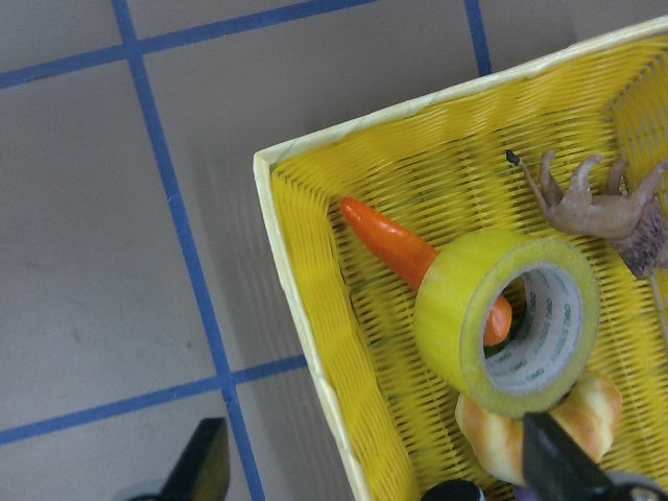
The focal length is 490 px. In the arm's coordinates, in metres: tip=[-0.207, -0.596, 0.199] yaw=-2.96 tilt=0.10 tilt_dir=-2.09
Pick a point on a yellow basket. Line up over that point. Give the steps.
Yellow basket: at (314, 346)
Where the gripper would land: (339, 330)
Offset right in the image ≈ -0.017 m
Offset up in the image ≈ -0.003 m
Image right, in the arm's axes = (cos(yaw), sin(yaw)) = (cos(-2.96), sin(-2.96)) = (-0.984, -0.181)
Image up, in the arm's axes = (-sin(yaw), cos(yaw)) = (0.181, -0.984)
Move = offset right × image right + offset up × image up = -0.017 × (-0.984, -0.181) + (-0.003) × (0.181, -0.984) = (0.016, 0.006) m
New position = tip + move = (-0.207, -0.596) + (0.016, 0.006) = (-0.191, -0.590) m
Distance to move = √(0.016² + 0.006²) = 0.017 m
Lined up already (within 0.02 m)? 0.017 < 0.02, so yes
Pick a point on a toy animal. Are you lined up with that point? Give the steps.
Toy animal: at (600, 204)
Where the gripper would land: (339, 330)
Offset right in the image ≈ 0.176 m
Offset up in the image ≈ 0.080 m
Image right, in the arm's axes = (cos(yaw), sin(yaw)) = (cos(-2.96), sin(-2.96)) = (-0.984, -0.181)
Image up, in the arm's axes = (-sin(yaw), cos(yaw)) = (0.181, -0.984)
Move = offset right × image right + offset up × image up = 0.176 × (-0.984, -0.181) + 0.080 × (0.181, -0.984) = (-0.159, -0.111) m
New position = tip + move = (-0.207, -0.596) + (-0.159, -0.111) = (-0.366, -0.707) m
Distance to move = √((-0.159)² + (-0.111)²) = 0.194 m
Lined up (within 0.02 m)? 0.194 ≥ 0.02, so no
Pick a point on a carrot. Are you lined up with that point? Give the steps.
Carrot: at (391, 240)
Where the gripper would land: (339, 330)
Offset right in the image ≈ 0.035 m
Offset up in the image ≈ 0.059 m
Image right, in the arm's axes = (cos(yaw), sin(yaw)) = (cos(-2.96), sin(-2.96)) = (-0.984, -0.181)
Image up, in the arm's axes = (-sin(yaw), cos(yaw)) = (0.181, -0.984)
Move = offset right × image right + offset up × image up = 0.035 × (-0.984, -0.181) + 0.059 × (0.181, -0.984) = (-0.024, -0.064) m
New position = tip + move = (-0.207, -0.596) + (-0.024, -0.064) = (-0.231, -0.660) m
Distance to move = √((-0.024)² + (-0.064)²) = 0.068 m
Lined up (within 0.02 m)? 0.068 ≥ 0.02, so no
